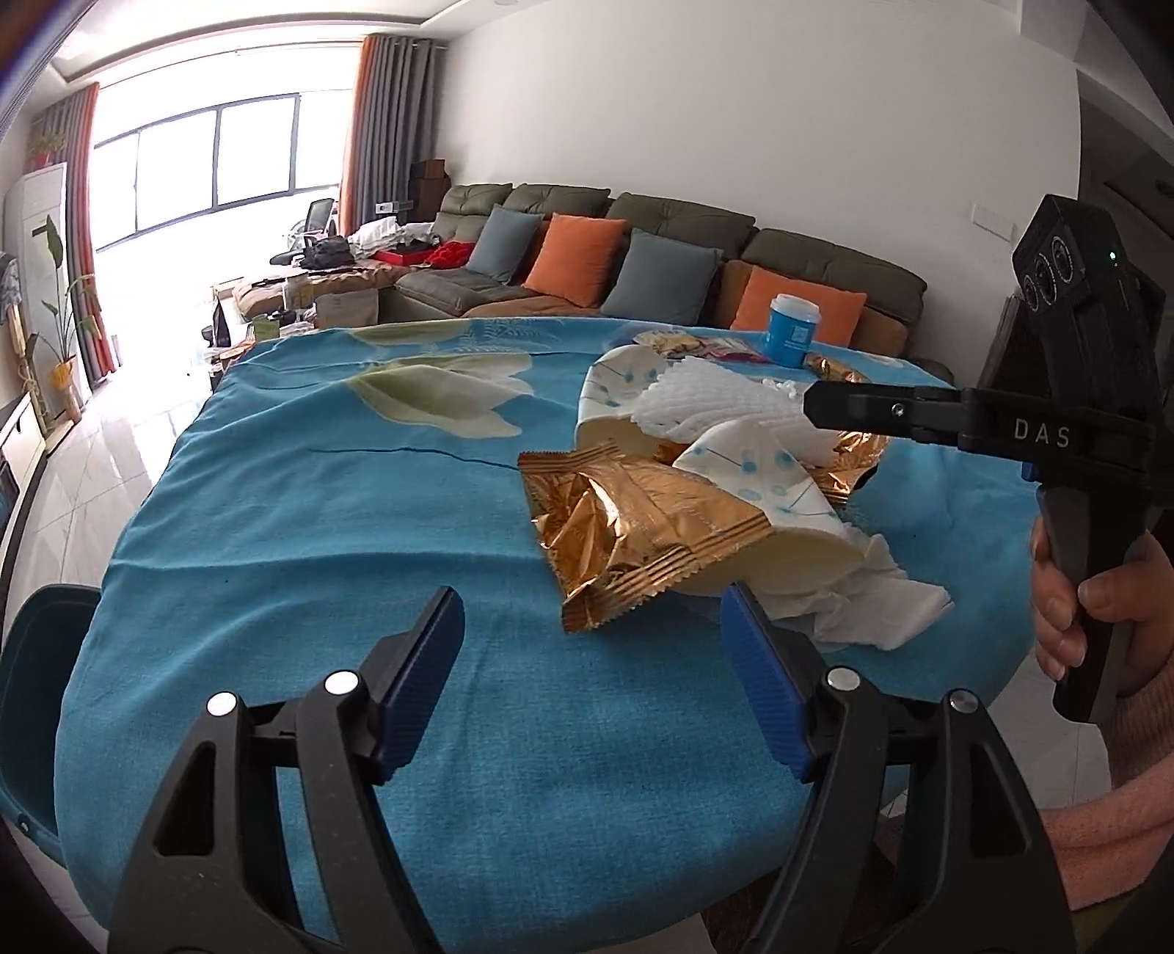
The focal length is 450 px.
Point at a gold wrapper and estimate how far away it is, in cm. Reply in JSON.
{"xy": [621, 525], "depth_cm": 15.7}
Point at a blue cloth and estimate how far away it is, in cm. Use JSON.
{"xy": [593, 787], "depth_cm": 11.4}
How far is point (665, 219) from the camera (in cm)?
171.1
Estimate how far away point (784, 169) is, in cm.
142.4
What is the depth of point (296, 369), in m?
0.317
